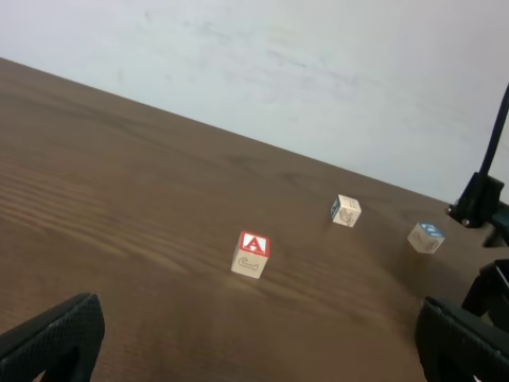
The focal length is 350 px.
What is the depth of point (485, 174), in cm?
26.9
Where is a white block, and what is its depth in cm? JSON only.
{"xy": [425, 238], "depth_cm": 46.4}
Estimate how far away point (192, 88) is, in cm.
61.1
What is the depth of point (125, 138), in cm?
48.4
